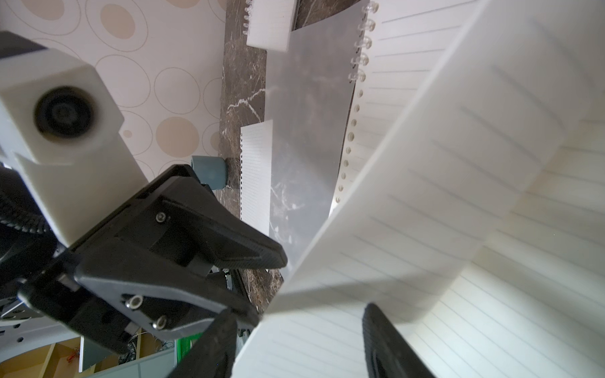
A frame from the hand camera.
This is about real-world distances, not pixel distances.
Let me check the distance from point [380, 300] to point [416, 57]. 12.7 centimeters
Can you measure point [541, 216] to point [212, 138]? 68.7 centimeters
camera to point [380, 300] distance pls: 10.1 centimeters
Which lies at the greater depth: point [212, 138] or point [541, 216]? point [212, 138]
